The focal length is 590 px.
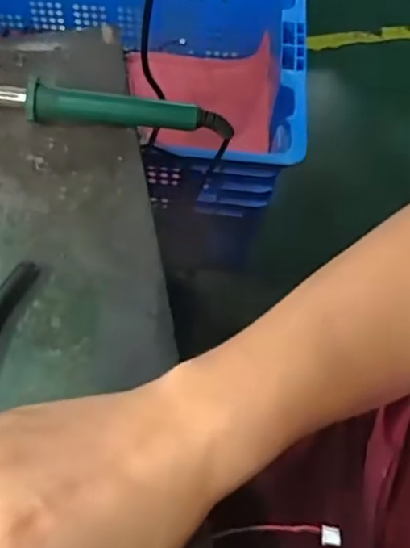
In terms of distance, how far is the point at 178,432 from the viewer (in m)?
0.252

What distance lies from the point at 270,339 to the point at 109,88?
27.6cm

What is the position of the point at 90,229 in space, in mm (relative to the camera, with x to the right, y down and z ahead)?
(-79, -32, 388)

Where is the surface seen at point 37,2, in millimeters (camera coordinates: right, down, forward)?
(-286, -462, 930)

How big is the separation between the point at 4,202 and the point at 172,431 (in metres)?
0.223

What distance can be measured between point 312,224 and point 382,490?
92.2cm

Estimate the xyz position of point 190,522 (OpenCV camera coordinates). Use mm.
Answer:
(-7, 98, 248)

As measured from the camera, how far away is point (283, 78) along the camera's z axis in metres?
0.724

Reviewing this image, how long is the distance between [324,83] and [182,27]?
0.643m

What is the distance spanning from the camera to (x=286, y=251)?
4.170 feet

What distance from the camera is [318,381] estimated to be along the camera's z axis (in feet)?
0.922

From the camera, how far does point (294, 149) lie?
677mm

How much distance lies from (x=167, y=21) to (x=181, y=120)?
1.993 ft

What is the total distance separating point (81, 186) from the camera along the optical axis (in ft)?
1.327

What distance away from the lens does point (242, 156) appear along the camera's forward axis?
66.1 centimetres

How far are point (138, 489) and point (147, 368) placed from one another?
0.427 feet

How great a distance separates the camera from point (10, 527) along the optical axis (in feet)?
0.693

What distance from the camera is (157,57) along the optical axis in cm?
100.2
